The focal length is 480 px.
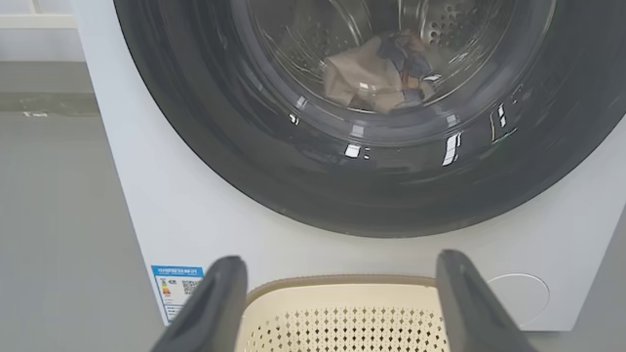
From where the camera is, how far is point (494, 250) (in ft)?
1.78

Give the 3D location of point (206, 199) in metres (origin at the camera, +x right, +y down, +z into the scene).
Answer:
(-0.116, 0.026, 0.534)

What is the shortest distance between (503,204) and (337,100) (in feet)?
0.72

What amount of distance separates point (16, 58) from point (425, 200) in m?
1.18

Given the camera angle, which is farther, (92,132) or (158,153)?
(92,132)

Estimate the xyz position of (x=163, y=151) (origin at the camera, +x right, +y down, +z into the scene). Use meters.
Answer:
(-0.154, -0.025, 0.506)

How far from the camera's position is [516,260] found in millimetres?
547

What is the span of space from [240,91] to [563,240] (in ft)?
1.30

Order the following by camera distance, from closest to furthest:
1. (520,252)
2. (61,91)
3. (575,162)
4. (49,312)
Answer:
(575,162) → (520,252) → (49,312) → (61,91)

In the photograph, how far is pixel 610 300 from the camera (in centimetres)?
67.3

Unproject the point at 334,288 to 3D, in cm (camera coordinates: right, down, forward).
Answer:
(2.7, 13.4, 56.2)

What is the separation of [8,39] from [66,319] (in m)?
0.82

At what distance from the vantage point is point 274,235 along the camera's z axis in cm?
55.4

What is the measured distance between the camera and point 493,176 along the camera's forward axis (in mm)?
442

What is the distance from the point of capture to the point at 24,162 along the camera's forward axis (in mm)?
1062

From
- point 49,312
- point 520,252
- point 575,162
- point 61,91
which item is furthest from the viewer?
point 61,91

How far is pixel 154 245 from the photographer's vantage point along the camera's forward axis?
0.58 metres

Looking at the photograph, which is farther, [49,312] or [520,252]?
[49,312]

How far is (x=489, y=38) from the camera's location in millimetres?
460

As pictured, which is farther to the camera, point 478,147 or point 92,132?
point 92,132

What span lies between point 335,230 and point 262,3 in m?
0.24

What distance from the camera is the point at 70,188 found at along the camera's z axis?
0.97 meters

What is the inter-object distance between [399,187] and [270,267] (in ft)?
0.67
